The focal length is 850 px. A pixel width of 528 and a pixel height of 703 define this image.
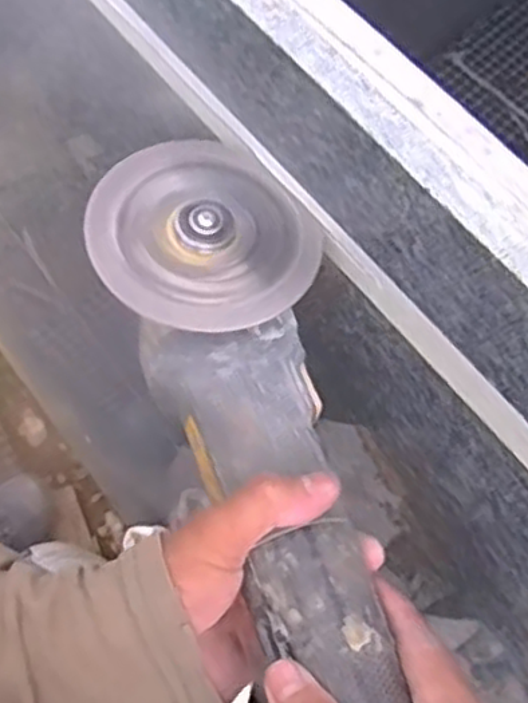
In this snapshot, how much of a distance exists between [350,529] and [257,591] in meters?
0.047

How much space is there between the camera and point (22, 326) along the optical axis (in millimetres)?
1667

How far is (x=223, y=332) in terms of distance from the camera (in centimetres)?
37.1

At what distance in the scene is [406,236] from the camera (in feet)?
1.159

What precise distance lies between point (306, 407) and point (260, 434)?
0.114 ft

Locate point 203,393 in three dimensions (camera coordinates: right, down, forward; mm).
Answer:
(-29, 19, 384)

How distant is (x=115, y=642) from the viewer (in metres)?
0.321

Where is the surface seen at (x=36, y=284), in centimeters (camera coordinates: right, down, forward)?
(-46.6, -13.6, 170.7)

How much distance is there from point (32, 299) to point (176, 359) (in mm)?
1383

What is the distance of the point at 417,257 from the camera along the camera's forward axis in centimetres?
35.6

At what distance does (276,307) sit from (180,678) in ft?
0.524

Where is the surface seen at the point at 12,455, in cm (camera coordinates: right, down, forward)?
(-47.2, 19.5, 155.3)

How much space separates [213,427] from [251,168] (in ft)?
0.425

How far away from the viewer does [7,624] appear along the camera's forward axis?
12.91 inches

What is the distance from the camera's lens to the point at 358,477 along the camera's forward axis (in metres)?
1.421

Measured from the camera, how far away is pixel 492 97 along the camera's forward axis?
1681mm

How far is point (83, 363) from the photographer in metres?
1.615
